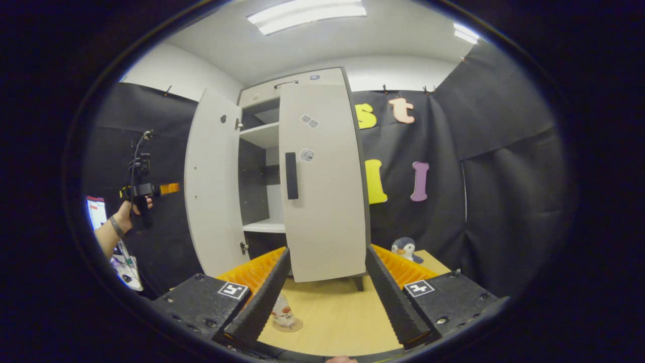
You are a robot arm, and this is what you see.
From where the picture was taken, the small penguin toy at (405, 249) is about 601 millimetres away.
Checking the tall white two-door cabinet at (297, 80) against the dark vertical handle at (292, 176), the farther from the camera turns out to be the tall white two-door cabinet.
As far as I can tell, the spot at (215, 118) is 446 millimetres from the camera.
The distance separating the tall white two-door cabinet at (297, 80) and the spot at (456, 165) is roughly 1186 millimetres.
The camera's distance to the spot at (456, 165) comes out to 869 millimetres.
In camera coordinates, the spot at (261, 261) has a depth of 113 millimetres.
Relative to the camera, the spot at (213, 211) sits at a depth of 447 millimetres.
